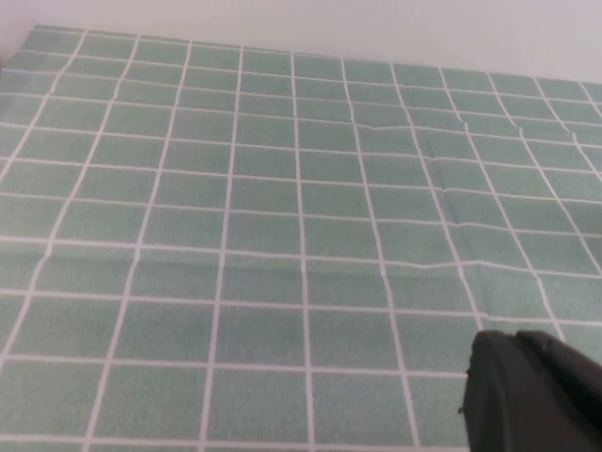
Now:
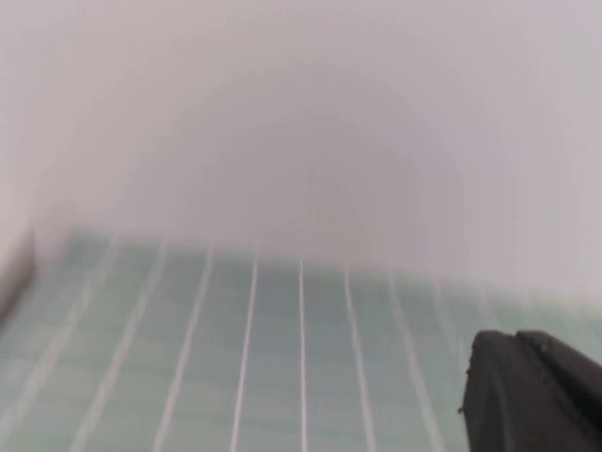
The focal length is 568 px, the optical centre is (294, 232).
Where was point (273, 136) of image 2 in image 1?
out of view
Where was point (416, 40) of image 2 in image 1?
out of view
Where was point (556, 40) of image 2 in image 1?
out of view
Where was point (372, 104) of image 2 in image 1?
out of view
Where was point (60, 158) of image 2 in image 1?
out of view
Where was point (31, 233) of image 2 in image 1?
out of view
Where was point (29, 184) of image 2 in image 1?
out of view
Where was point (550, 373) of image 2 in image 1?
on the gripper
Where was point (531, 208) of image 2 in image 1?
out of view
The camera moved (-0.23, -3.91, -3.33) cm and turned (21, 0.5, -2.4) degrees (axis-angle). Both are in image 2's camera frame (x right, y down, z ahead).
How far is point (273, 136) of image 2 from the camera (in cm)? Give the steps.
Match in image 1: out of view, so can't triangulate
Depth ≈ 55.2 cm
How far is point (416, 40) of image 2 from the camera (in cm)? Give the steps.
Match in image 1: out of view, so can't triangulate
Depth ≈ 51.3 cm
